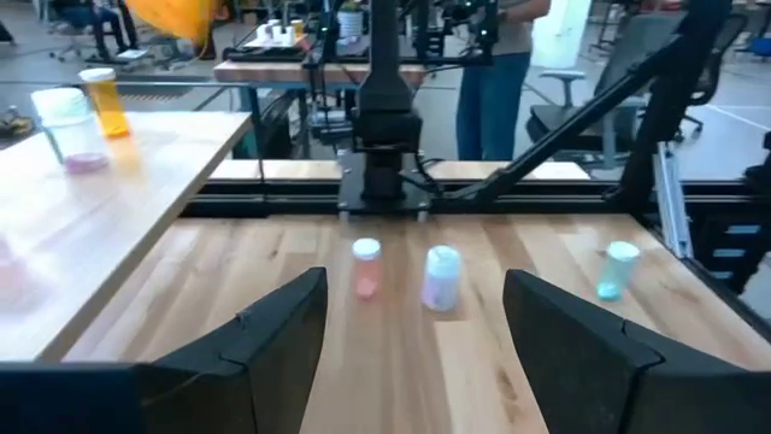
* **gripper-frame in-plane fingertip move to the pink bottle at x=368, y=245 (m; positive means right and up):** [-0.031, -0.099]
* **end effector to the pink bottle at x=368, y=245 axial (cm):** 25.7
